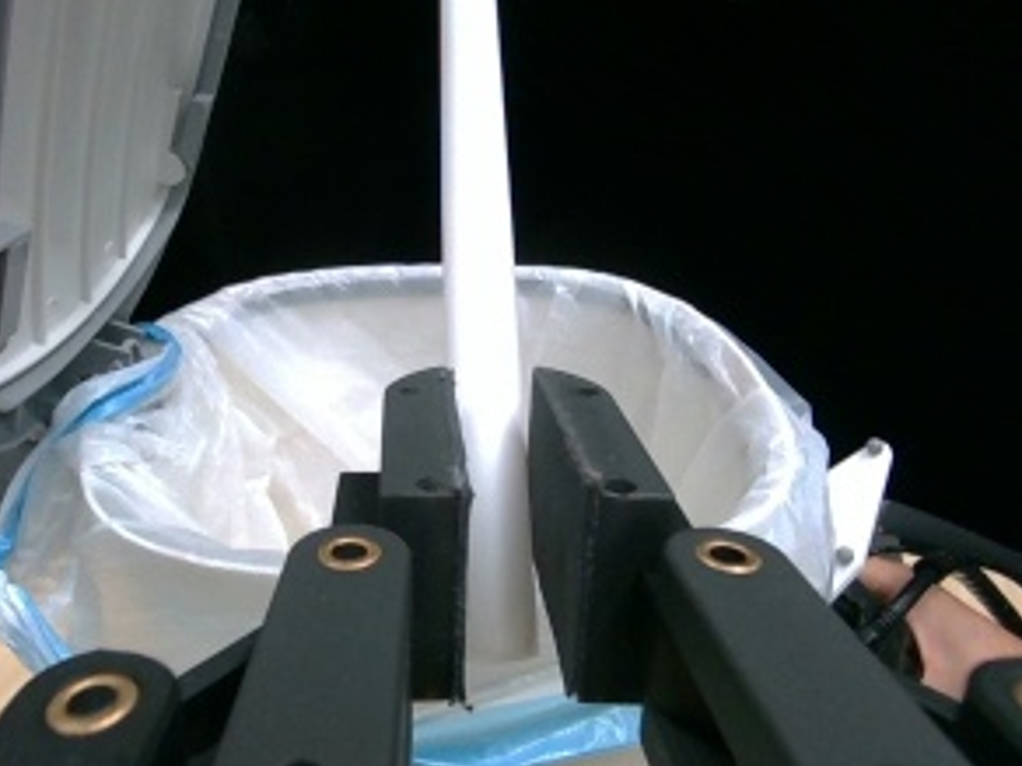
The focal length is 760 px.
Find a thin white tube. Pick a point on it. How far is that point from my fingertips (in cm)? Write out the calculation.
Where the fingertips would meet: pixel (488, 431), depth ≈ 11.4 cm
Thin white tube: pixel (470, 110), depth ≈ 14.0 cm
Ahead = object depth - fingertip depth = 14.0 - 11.4 = 2.6 cm
Right of the fingertips ≈ -0.1 cm
Down from the fingertips ≈ -5.7 cm
Straight-line distance = √(ahead² + right² + down²) = √(2.6² + (-0.1)² + (-5.7)²) = 6.3 cm
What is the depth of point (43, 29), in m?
0.149
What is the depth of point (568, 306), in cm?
31.9
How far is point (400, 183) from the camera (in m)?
1.518
